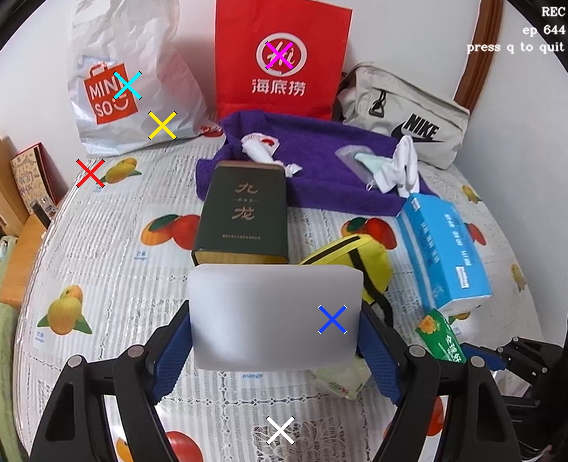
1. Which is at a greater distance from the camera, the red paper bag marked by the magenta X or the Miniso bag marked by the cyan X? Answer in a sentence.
From the camera's viewpoint, the farther of the red paper bag marked by the magenta X and the Miniso bag marked by the cyan X is the red paper bag.
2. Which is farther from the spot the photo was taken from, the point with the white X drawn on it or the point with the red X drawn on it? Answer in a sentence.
Checking the point with the white X drawn on it against the point with the red X drawn on it, the farther from the camera turns out to be the point with the red X drawn on it.
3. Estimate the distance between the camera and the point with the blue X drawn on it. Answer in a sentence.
Relative to the camera, the point with the blue X drawn on it sits at a depth of 10.1 centimetres.
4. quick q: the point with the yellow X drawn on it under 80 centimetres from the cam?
yes
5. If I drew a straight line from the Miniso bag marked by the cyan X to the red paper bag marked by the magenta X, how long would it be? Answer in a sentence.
Going straight from the Miniso bag marked by the cyan X to the red paper bag marked by the magenta X covers 25.0 centimetres.
